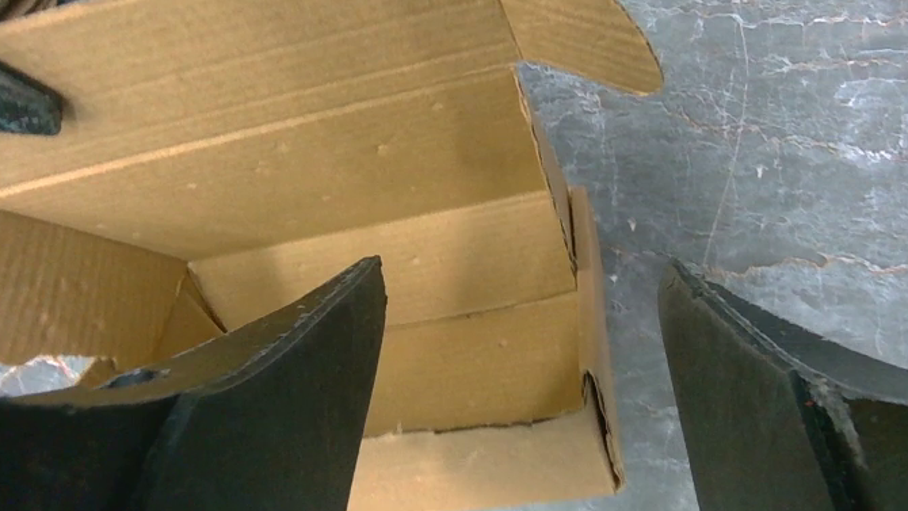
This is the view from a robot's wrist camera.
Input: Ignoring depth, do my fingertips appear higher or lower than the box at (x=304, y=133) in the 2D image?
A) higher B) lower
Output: B) lower
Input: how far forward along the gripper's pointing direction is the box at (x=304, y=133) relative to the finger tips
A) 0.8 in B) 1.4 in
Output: B) 1.4 in
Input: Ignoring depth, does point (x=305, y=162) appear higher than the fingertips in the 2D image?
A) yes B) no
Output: A) yes
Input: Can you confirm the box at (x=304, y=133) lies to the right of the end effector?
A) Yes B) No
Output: B) No
